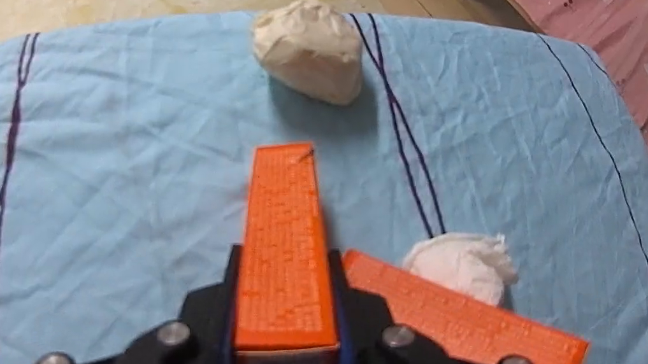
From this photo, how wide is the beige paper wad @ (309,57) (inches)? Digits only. 2.2
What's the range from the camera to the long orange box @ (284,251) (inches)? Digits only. 4.2
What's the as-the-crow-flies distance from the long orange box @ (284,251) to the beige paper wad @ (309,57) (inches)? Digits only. 3.6
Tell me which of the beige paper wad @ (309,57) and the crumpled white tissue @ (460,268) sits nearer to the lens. crumpled white tissue
